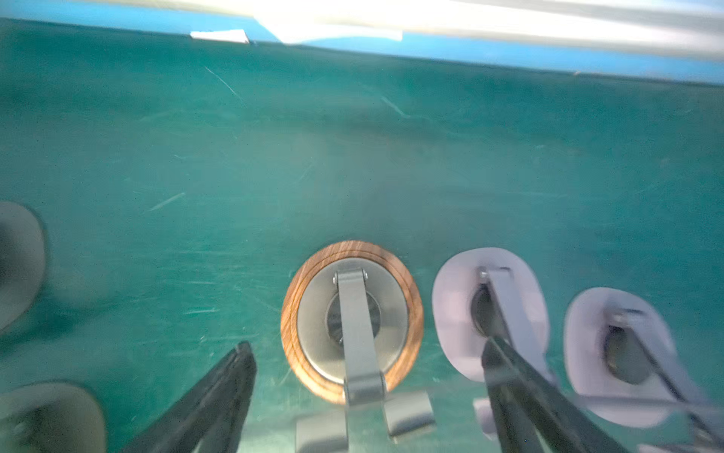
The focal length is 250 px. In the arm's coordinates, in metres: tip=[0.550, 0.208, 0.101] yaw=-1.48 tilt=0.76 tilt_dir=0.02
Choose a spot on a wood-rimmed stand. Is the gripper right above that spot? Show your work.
Wood-rimmed stand: pixel (353, 247)
Spot straight below the gripper: (355, 336)
Offset right in the picture ≈ 0.000 m
Offset up in the picture ≈ 0.048 m
Picture right, in the arm's axes = (cos(yaw), sin(yaw)) = (cos(-1.48), sin(-1.48)) = (0.091, -0.996)
Picture up, in the arm's axes = (-sin(yaw), cos(yaw)) = (0.996, 0.091)
Move = offset right · picture right + offset up · picture up = 0.000 · (0.091, -0.996) + 0.048 · (0.996, 0.091) = (0.048, 0.004) m
New position = tip + move = (0.550, 0.208) + (0.048, 0.004) = (0.598, 0.212) m
Distance to move = √(0.048² + 0.004²) = 0.048 m
Lined up (within 0.02 m)? 0.048 ≥ 0.02, so no
